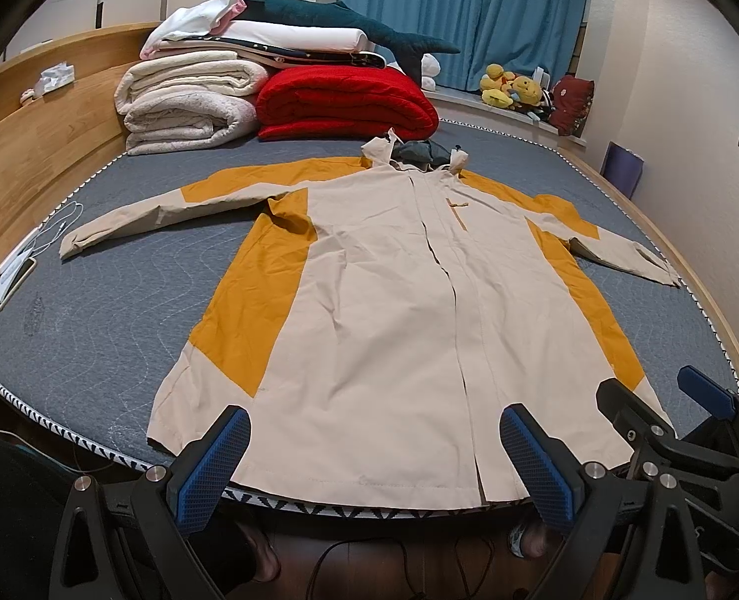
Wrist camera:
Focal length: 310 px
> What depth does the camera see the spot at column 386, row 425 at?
about 26.9 cm
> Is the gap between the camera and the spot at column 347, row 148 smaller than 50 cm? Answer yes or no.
no
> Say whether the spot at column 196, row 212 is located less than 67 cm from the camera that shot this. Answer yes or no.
yes
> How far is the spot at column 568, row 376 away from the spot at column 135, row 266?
about 66.0 cm
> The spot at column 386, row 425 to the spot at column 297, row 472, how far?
about 9.3 cm
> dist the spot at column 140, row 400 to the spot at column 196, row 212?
about 35.9 cm
